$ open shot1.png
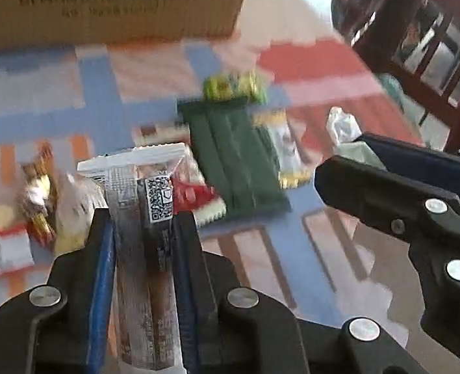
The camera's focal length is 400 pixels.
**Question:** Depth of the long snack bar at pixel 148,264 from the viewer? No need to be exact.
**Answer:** Approximately 117 millimetres.

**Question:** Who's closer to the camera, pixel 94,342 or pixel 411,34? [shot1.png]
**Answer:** It looks like pixel 94,342 is nearer.

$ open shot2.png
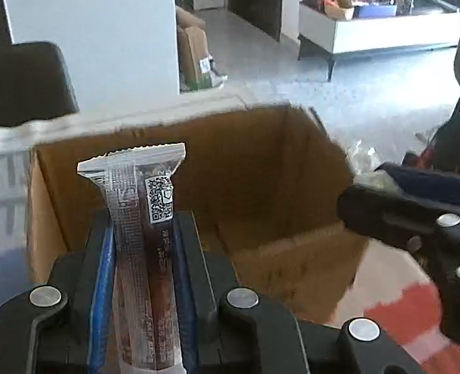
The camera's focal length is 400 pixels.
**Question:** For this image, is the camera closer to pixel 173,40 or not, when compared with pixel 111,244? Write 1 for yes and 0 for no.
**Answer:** 0

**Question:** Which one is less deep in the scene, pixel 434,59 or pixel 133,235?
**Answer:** Pixel 133,235 is the nearer one.

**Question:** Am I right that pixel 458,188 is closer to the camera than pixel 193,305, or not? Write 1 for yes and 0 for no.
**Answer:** 0

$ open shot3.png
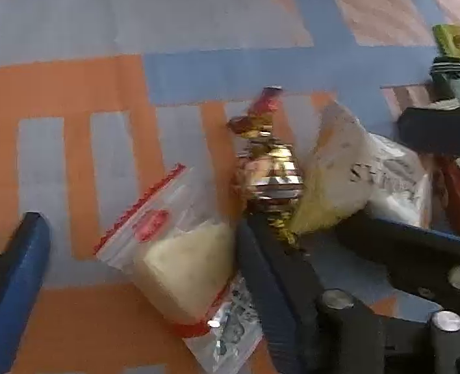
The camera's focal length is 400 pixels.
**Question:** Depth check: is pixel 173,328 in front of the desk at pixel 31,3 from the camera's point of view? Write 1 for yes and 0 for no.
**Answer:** 1

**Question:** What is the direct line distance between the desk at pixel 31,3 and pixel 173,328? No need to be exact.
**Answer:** I get 142 millimetres.

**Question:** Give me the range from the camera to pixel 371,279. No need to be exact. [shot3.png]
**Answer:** It's about 138 millimetres away.

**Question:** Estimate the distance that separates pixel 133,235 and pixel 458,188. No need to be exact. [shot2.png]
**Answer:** 117 millimetres or so.

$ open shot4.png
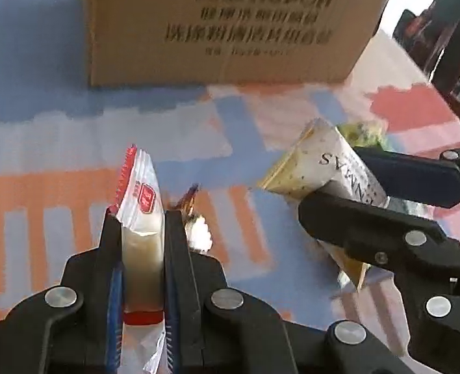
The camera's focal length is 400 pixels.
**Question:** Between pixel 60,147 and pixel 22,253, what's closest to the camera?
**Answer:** The nearer one is pixel 22,253.

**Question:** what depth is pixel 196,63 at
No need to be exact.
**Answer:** 275 millimetres or so.

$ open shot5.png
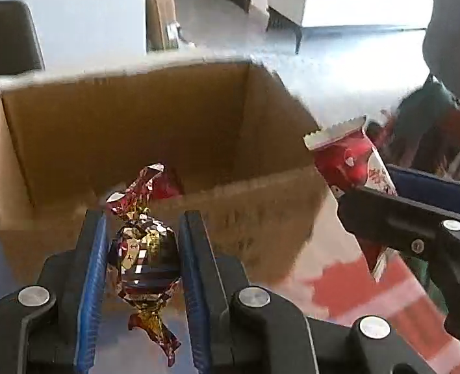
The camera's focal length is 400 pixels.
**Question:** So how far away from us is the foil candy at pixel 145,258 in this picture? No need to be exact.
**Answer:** It's about 118 millimetres away.

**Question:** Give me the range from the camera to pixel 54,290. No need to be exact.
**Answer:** 86 millimetres, roughly.

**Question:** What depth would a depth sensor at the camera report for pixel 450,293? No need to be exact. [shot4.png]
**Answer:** Approximately 98 millimetres.

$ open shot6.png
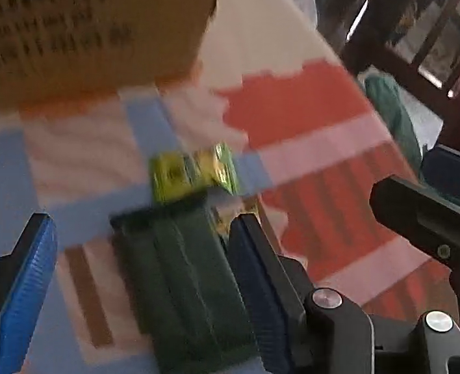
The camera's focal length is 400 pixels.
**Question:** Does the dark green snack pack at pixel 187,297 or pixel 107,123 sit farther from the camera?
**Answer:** I'd go with pixel 107,123.

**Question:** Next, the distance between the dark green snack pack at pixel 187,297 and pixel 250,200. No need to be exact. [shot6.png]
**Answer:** Estimated: 68 millimetres.

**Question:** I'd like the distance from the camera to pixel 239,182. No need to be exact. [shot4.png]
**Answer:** Somewhere near 258 millimetres.

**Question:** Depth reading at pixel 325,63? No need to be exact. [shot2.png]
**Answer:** Pixel 325,63 sits about 2503 millimetres away.

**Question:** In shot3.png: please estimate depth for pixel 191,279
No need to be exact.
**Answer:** Approximately 108 millimetres.

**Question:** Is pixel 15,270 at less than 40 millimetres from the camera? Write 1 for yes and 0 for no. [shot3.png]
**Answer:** 0

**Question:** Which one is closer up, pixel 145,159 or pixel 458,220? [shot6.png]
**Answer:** Looks like pixel 458,220.

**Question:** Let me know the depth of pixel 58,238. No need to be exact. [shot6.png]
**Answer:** About 187 millimetres from the camera.

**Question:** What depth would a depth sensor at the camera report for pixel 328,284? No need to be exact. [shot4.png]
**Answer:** That's 233 millimetres.

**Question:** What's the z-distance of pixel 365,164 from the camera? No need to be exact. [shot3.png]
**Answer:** The depth is 118 millimetres.

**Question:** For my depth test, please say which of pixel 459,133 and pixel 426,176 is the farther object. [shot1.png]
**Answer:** Pixel 459,133.

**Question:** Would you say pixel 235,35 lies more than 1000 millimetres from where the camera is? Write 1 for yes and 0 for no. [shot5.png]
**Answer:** 1

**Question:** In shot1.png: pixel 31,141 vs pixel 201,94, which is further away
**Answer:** Pixel 201,94, by depth.

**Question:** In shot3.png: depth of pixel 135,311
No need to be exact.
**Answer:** Depth: 116 millimetres.

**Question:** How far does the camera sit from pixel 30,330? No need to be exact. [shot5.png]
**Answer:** Around 70 millimetres.

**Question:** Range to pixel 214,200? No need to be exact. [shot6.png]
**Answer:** 219 millimetres or so.

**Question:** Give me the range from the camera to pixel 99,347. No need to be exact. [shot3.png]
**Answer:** Estimated at 110 millimetres.

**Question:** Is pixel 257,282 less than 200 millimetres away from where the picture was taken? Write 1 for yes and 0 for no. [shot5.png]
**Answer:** 0

